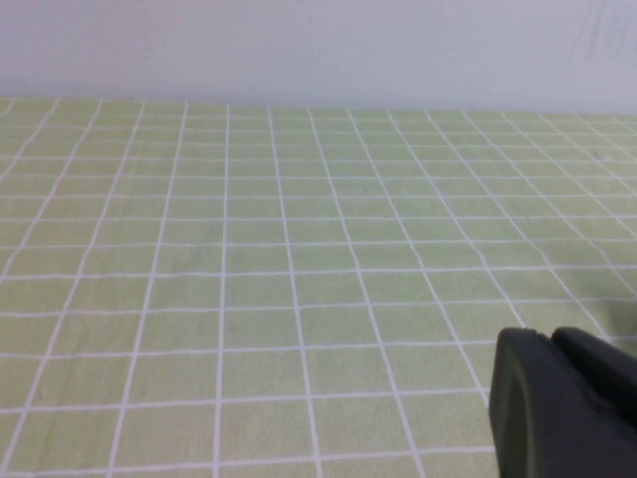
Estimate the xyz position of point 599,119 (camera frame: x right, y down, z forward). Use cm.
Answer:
(35.2, -16.6, 75.4)

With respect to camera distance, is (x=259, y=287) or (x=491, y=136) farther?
(x=491, y=136)

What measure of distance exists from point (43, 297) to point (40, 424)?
0.345 feet

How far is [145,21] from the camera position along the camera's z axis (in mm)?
631

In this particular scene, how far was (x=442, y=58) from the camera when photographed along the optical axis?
2.296ft

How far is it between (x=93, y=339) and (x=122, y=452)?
0.09 meters

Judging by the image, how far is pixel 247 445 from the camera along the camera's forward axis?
0.956 ft

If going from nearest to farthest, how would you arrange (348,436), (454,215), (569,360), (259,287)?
(569,360)
(348,436)
(259,287)
(454,215)

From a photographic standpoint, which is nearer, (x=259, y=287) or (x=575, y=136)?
(x=259, y=287)

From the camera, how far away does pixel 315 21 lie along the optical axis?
65.3 cm

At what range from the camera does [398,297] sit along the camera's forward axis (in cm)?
40.2

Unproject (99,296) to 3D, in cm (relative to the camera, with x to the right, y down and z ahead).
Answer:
(-13.6, 2.7, 38.1)

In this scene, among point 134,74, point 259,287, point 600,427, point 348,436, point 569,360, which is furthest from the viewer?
point 134,74

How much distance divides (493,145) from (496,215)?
16.6cm

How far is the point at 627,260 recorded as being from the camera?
46.6cm

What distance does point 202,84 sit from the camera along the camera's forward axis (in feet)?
2.21

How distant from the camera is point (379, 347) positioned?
363 mm

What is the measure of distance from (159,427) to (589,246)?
14.04 inches

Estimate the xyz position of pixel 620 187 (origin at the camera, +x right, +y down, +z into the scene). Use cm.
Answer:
(29.1, -6.2, 58.0)

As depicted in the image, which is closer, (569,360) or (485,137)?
(569,360)

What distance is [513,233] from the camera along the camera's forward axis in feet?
1.60

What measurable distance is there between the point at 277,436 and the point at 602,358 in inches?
8.78

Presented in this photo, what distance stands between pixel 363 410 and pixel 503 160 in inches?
15.14
